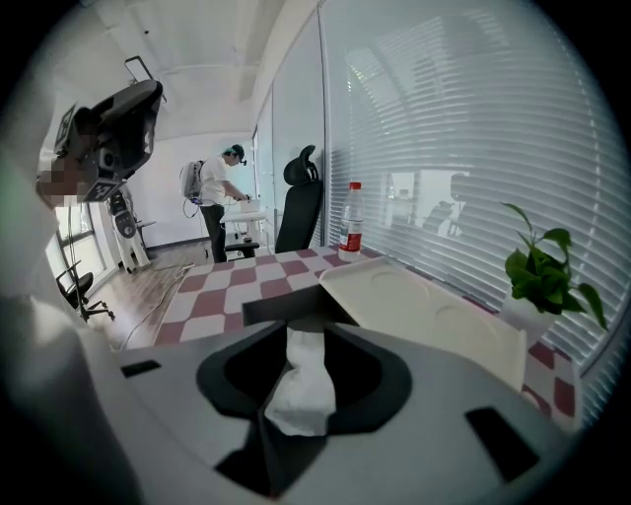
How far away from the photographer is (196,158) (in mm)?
2431

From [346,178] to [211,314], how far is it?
68.9cm

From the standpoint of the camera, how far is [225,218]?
1.315 meters

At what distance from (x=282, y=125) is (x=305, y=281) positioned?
147.8cm

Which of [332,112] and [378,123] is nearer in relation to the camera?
[378,123]

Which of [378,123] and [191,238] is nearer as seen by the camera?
[378,123]

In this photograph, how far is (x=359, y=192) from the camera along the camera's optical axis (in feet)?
1.273

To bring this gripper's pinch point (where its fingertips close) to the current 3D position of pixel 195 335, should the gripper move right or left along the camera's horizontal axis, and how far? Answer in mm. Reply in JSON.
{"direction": "left", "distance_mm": 176}

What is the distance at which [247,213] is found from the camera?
1.636 m

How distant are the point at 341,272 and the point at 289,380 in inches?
6.08

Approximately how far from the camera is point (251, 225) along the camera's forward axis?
1484 millimetres

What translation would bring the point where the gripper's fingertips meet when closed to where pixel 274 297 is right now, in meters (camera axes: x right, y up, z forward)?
(-0.044, -0.011, 0.087)

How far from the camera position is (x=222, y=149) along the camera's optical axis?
103.00 inches

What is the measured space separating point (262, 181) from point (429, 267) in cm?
238.6

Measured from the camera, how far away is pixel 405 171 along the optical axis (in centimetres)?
38.7

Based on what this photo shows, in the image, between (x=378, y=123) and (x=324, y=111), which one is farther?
(x=324, y=111)

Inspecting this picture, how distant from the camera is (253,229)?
1497 mm

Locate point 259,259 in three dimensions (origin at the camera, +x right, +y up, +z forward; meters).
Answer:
(-0.166, -0.031, 0.459)

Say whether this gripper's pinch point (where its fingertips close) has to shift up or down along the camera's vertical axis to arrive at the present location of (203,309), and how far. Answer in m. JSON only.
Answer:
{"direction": "down", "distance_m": 0.060}

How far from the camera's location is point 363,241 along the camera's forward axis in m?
0.622

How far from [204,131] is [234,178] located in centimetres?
129.8

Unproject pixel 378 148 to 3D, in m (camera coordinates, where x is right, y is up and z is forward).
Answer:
(0.238, 0.366, 0.447)

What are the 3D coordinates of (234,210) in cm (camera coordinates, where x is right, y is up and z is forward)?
(-108.3, 55.4, 190.0)

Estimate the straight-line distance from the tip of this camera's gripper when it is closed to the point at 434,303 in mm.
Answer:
171

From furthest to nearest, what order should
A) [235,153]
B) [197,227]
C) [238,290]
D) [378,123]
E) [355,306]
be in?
1. [197,227]
2. [235,153]
3. [378,123]
4. [238,290]
5. [355,306]

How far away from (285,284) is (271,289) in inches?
1.37

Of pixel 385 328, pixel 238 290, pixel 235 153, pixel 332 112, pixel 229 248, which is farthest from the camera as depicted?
pixel 235 153
